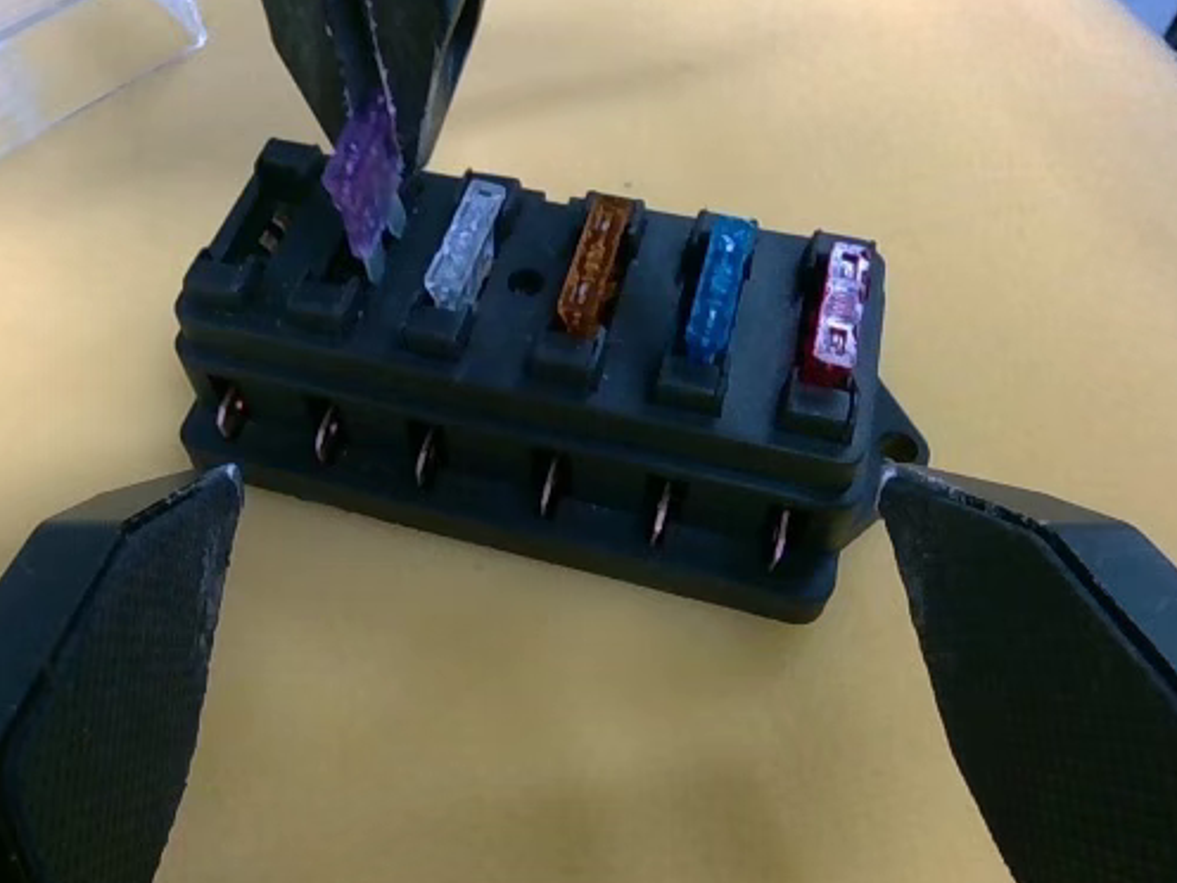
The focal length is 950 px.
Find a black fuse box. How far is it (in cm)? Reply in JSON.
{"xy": [622, 459], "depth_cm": 12.0}
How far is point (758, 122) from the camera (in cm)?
18.6
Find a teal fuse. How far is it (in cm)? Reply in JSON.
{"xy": [734, 236], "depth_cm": 12.7}
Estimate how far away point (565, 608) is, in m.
0.131
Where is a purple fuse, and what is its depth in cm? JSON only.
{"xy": [364, 174], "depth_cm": 11.4}
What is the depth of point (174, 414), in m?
0.150
